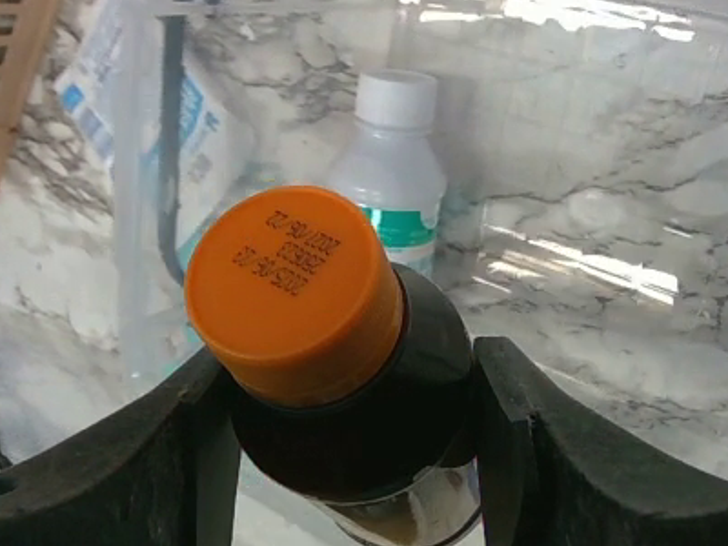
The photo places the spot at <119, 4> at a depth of 0.336 metres.
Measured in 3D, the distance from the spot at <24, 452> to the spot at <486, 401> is 0.533 metres.
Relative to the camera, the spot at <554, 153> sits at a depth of 0.260 metres.
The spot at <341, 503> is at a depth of 0.118 metres.
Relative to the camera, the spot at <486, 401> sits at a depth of 0.118 metres.
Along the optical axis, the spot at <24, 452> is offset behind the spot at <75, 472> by 0.476 metres.
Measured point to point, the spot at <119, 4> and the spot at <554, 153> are 0.216 metres apart.
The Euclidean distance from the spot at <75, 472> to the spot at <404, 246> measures 0.189 metres.
